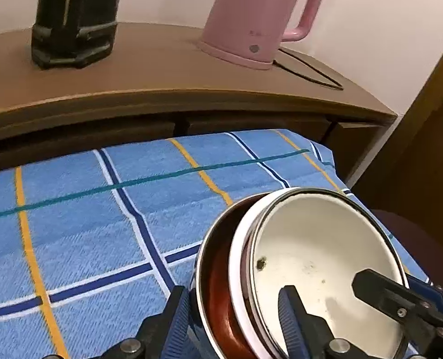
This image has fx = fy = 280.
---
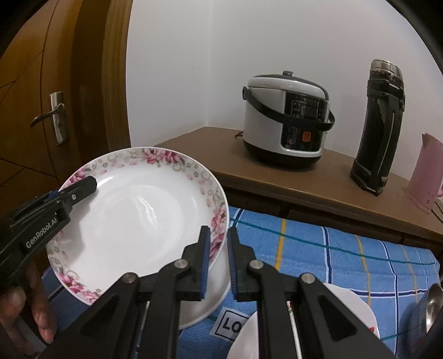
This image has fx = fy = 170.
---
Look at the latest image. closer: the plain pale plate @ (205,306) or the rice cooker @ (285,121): plain pale plate
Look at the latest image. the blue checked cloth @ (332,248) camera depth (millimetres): 212
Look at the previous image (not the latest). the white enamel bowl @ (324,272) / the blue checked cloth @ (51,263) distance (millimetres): 175
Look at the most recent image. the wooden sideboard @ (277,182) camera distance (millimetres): 301
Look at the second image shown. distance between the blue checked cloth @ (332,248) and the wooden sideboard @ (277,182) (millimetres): 158
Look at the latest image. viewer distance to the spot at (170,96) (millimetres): 446
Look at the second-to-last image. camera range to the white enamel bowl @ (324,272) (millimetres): 159
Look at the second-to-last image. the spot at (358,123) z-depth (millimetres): 594
